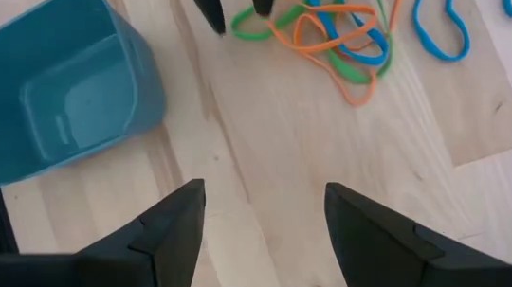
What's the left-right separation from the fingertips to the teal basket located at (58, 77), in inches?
6.7 in to the left, more or less.
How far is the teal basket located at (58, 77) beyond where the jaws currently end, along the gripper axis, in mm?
Approximately 177 mm.
